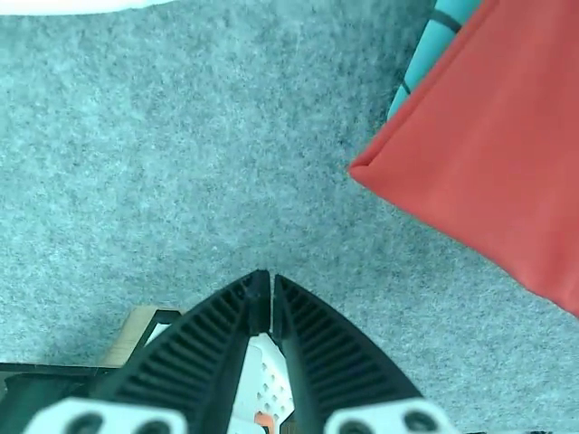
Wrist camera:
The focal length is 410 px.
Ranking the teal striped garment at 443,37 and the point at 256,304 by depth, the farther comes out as the teal striped garment at 443,37.
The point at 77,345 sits 260 mm from the camera.
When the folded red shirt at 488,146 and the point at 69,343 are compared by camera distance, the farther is the point at 69,343.
